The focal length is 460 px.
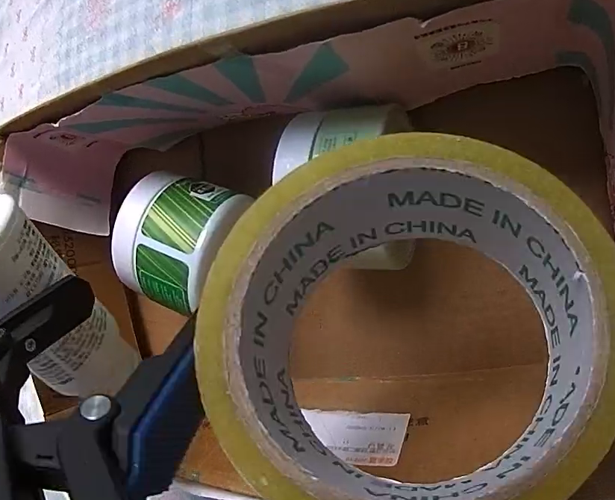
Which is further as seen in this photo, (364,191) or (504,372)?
(504,372)

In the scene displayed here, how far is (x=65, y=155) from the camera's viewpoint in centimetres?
25.5

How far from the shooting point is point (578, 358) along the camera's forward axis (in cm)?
8.6

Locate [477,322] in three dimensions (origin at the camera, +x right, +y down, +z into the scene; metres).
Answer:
(0.079, 0.036, 0.206)

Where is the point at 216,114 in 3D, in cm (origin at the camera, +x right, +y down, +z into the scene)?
(-4.8, -6.6, 22.1)

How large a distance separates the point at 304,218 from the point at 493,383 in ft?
0.45

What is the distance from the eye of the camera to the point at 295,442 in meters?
0.09

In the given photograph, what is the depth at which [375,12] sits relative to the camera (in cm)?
11.9

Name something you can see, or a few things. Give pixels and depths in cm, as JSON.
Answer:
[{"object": "white-lidded jar", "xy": [331, 133], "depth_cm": 17.1}, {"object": "green-labelled jar", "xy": [167, 241], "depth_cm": 20.2}]

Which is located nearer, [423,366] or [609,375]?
[609,375]

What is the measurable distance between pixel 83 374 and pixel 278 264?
0.445ft

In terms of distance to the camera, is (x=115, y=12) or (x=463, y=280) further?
(x=115, y=12)

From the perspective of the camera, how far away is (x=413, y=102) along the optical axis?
19.2 cm

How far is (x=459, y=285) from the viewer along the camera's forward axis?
0.21 m

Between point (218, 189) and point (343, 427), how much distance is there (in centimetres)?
12.3

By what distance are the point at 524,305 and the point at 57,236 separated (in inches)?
10.46

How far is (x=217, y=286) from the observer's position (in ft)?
0.33

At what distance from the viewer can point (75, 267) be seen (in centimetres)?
26.7
